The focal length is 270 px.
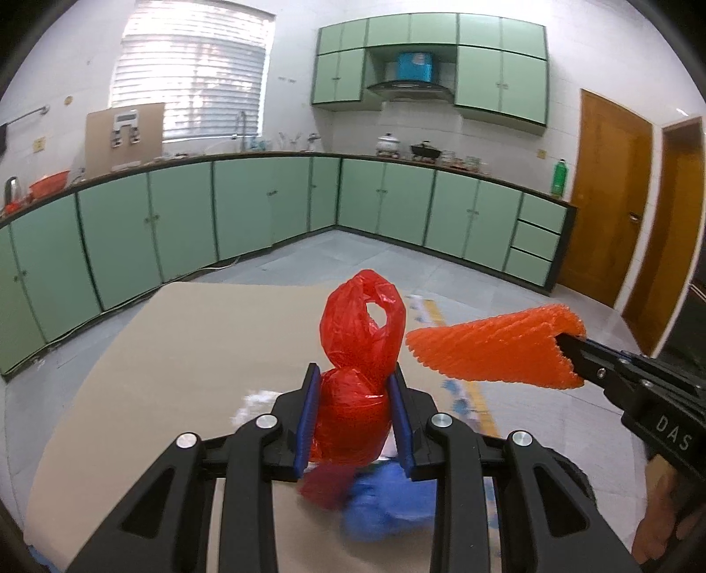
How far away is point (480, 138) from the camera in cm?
198.1

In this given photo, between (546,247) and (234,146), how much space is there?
2.54m

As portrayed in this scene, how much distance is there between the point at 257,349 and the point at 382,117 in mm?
2885

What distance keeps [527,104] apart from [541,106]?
0.366ft

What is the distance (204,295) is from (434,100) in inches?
106.63

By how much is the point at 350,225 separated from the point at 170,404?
8.114 ft

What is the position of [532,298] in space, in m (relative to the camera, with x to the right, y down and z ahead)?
(1.340, -0.018, 1.709)

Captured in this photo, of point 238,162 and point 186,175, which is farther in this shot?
point 238,162

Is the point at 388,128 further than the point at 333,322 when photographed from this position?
Yes

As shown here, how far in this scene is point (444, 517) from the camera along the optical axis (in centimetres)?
4.5

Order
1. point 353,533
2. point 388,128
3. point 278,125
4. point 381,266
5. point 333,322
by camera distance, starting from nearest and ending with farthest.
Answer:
1. point 333,322
2. point 353,533
3. point 381,266
4. point 278,125
5. point 388,128

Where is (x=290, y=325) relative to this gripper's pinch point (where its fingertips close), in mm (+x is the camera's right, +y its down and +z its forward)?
(-94, 3, 268)

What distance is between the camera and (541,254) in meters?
1.69

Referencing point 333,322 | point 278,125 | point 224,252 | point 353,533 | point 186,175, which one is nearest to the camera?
point 333,322

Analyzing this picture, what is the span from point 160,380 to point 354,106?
293.0 centimetres

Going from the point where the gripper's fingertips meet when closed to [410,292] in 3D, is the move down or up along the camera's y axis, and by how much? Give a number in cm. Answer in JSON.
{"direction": "up", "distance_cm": 8.1}

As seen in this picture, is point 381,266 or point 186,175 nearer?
point 186,175

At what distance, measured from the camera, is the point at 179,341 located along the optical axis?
1.104ft

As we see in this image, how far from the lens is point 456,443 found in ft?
0.22

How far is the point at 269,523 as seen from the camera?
0.148ft

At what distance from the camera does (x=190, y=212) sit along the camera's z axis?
1.34 meters

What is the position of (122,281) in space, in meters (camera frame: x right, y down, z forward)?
(-1.272, -0.103, 1.078)

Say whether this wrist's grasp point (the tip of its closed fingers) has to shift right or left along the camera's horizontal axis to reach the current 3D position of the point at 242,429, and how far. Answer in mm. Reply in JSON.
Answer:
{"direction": "left", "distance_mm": 35}

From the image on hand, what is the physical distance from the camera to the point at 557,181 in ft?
5.00

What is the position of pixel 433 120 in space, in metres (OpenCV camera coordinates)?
(0.778, -1.759, 2.138)

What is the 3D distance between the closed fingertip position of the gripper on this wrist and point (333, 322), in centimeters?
3.1

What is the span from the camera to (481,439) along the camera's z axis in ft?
0.23
